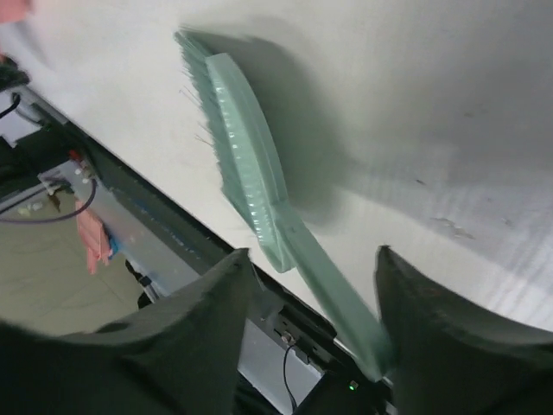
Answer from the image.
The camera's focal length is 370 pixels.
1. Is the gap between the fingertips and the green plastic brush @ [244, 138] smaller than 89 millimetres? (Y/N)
Y
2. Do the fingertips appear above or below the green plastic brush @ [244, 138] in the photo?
below
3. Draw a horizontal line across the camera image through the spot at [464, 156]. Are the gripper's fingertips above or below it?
below
